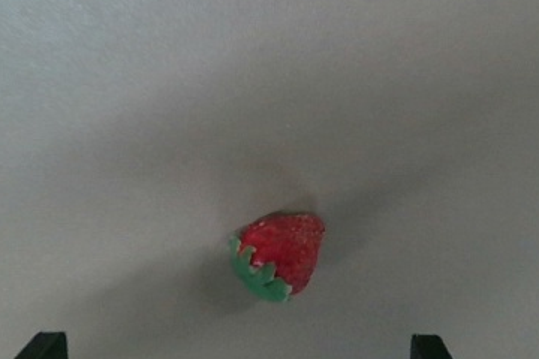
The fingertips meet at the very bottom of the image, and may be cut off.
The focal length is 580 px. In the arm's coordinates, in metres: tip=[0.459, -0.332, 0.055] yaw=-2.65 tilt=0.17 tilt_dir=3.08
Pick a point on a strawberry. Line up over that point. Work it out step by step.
Strawberry: pixel (277, 249)
Where the gripper would land: (227, 260)
Error right in the picture ≈ 0.016 m
Error up in the picture ≈ 0.014 m
Picture right, in the arm's axes = (cos(yaw), sin(yaw)) = (cos(-2.65), sin(-2.65)) = (-0.882, -0.472)
Picture up, in the arm's axes = (-sin(yaw), cos(yaw)) = (0.472, -0.882)
Move = error right × picture right + error up × picture up = 0.016 × (-0.882, -0.472) + 0.014 × (0.472, -0.882) = (-0.008, -0.020) m
New position = tip + move = (0.459, -0.332) + (-0.008, -0.020) = (0.451, -0.352) m
Distance to move = √((-0.008)² + (-0.020)²) = 0.022 m
Lined up to begin with (within 0.02 m)? 0.022 ≥ 0.02, so no
